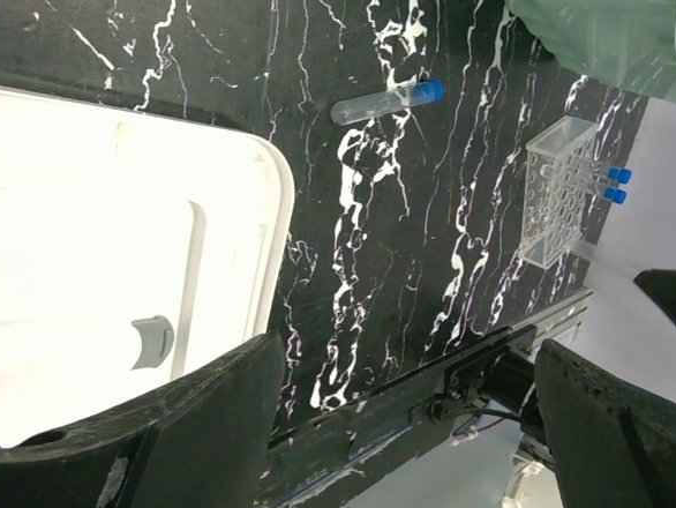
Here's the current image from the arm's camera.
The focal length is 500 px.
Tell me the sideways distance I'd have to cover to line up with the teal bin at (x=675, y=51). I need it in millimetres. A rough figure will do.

Right by 136 millimeters

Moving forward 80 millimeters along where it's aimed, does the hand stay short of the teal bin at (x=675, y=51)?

Yes

